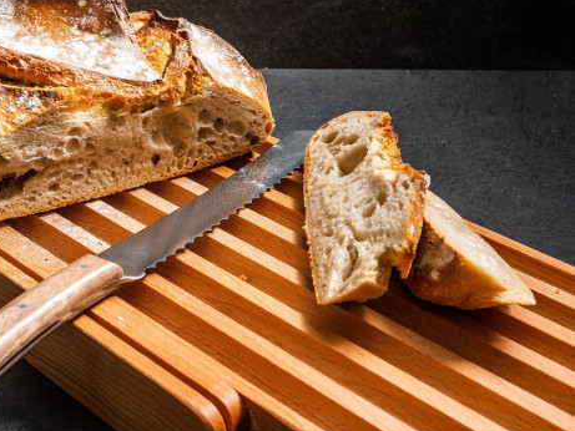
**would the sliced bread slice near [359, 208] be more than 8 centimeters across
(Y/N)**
N

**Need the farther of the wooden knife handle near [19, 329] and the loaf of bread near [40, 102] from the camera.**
the loaf of bread

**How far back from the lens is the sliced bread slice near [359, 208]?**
about 69.6 centimeters

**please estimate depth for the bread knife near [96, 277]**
about 65.5 centimeters

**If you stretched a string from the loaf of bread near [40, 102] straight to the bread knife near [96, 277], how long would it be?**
about 11.6 centimeters

